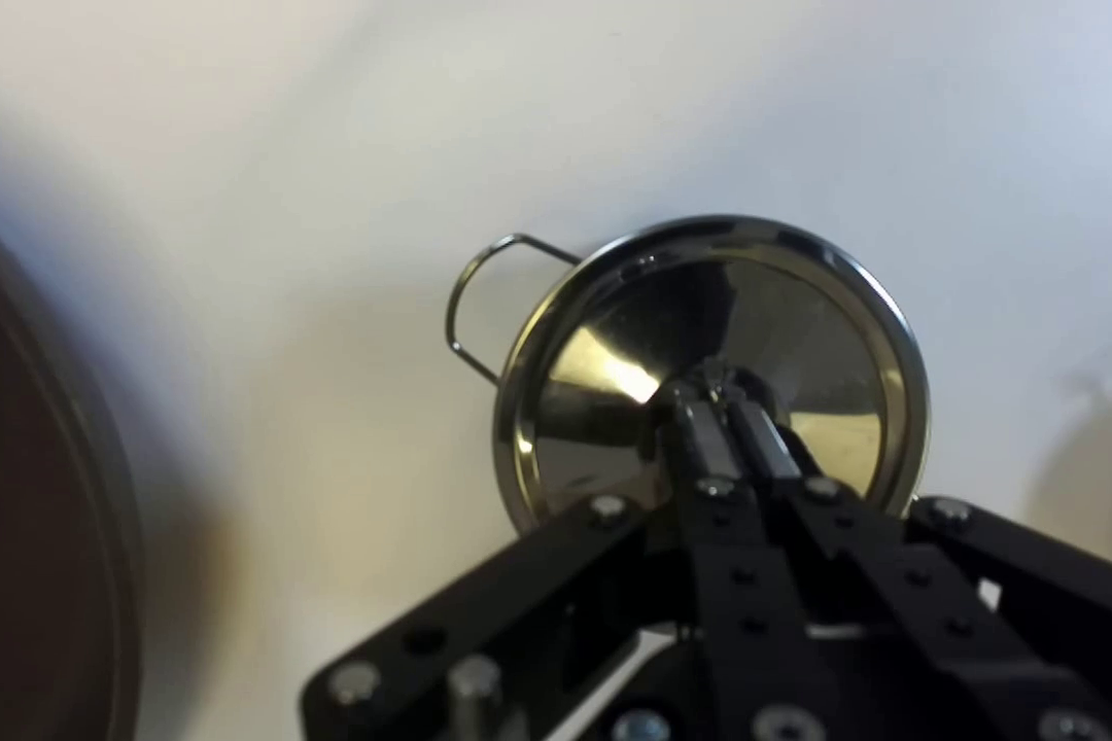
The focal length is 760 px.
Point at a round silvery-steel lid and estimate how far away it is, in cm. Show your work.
Location: (729, 289)
Edges: (501, 378), (921, 357)
Size in pixels = sqrt((921 - 501)**2 + (378 - 357)**2) = 421 px
Real size ~ 10.1 cm
Distance = focal length * real size / size in pixels = 760 * 10.1 / 421 = 18.2 cm
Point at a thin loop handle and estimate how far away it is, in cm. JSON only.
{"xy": [510, 240], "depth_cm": 22.5}
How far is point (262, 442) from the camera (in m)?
0.24
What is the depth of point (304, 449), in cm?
23.8
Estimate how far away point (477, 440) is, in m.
0.24
